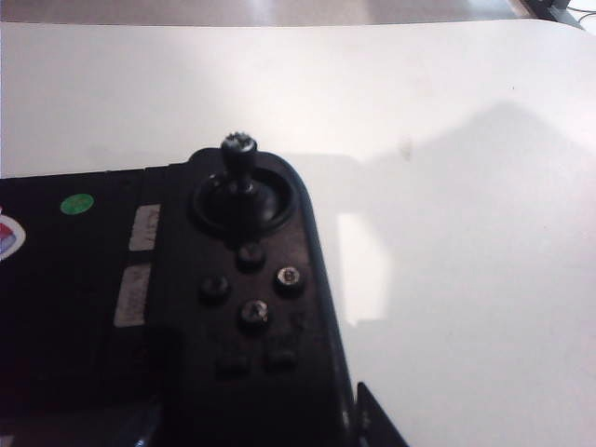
viewer distance to the surface at (491,201) (centimeters) = 18
viewer distance to the surface at (170,112) (centimeters) = 21
viewer distance to the surface at (44,291) (centimeters) = 11
viewer distance to the surface at (158,125) (centimeters) = 20
viewer distance to the surface at (558,410) (centimeters) = 13
viewer distance to the surface at (172,280) (centimeters) = 10
camera range to the surface at (103,164) (centimeters) = 19
